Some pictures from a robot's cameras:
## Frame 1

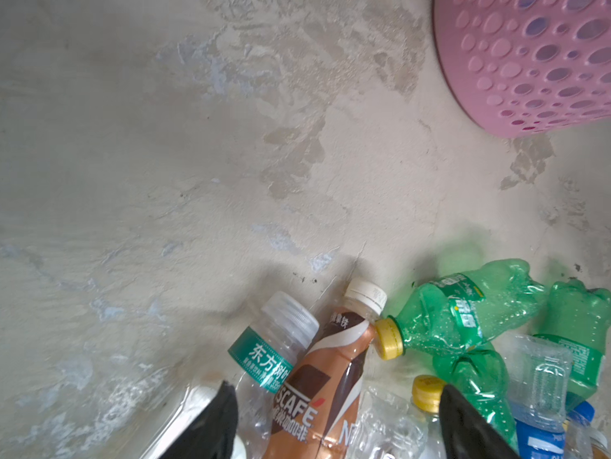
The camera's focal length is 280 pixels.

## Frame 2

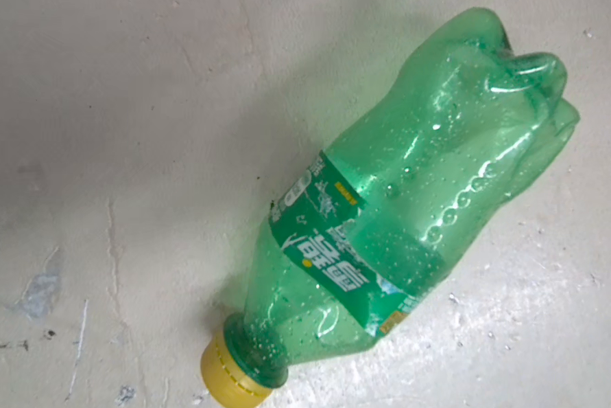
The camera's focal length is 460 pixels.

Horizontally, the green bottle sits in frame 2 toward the right.
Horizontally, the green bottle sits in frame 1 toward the right.
